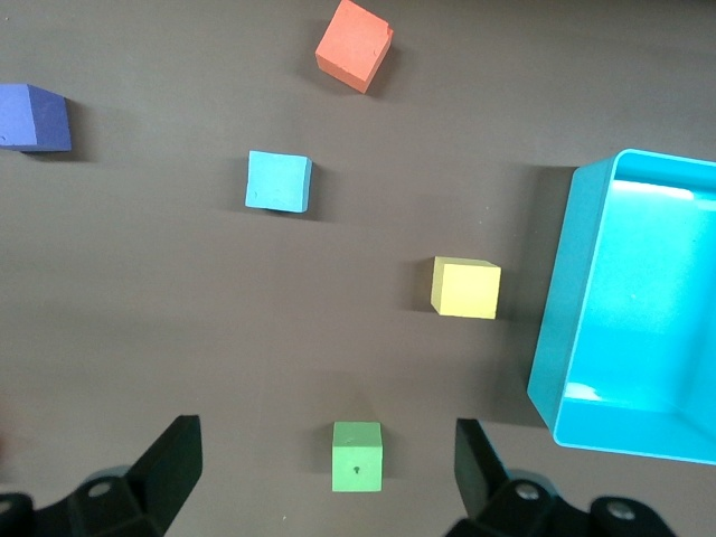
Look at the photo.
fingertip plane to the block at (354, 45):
319 mm
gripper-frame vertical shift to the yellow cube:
7 mm up
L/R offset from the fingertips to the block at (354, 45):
7 mm right
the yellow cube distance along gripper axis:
318 mm
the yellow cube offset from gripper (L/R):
130 mm right
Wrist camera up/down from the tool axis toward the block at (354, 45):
Up
